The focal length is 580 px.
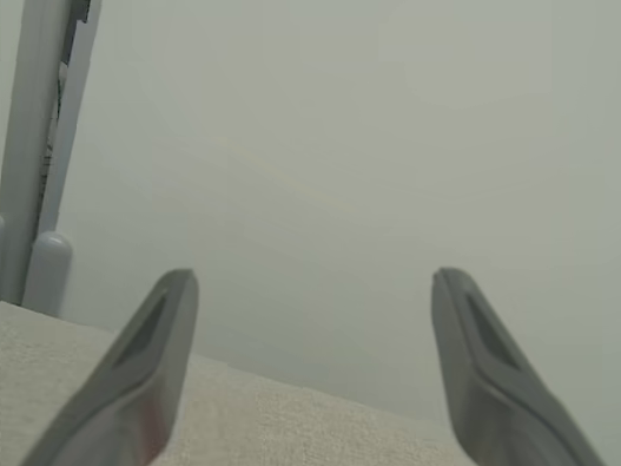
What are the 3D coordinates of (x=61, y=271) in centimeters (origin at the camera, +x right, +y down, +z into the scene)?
(-27.4, 4.3, 63.7)

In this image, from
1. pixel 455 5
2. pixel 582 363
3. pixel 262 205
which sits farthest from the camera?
pixel 582 363

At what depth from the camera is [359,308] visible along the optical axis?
660mm

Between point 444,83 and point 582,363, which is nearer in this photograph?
point 444,83

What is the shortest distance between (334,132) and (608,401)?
478 mm

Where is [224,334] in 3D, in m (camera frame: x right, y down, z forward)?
(-0.100, 0.119, 0.677)

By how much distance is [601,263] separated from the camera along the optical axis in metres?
0.63

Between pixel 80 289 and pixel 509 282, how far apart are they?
0.48 meters

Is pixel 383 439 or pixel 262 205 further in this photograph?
pixel 262 205

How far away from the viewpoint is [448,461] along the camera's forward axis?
1.162ft

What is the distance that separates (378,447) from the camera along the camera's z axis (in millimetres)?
342

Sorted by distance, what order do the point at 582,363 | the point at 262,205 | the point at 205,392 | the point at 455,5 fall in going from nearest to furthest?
the point at 205,392 < the point at 455,5 < the point at 262,205 < the point at 582,363

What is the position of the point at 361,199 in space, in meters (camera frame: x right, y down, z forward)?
(0.053, -0.034, 0.605)

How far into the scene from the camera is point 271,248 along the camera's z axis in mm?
629

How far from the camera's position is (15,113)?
570 millimetres

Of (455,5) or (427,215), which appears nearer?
(455,5)

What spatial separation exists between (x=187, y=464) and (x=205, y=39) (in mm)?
393

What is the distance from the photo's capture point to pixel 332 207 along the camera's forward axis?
608 millimetres

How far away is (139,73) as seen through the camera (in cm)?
55.2

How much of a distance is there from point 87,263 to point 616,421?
667 mm

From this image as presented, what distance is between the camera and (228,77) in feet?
1.81

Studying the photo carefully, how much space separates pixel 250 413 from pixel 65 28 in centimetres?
41.8

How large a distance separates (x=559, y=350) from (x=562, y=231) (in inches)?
6.13
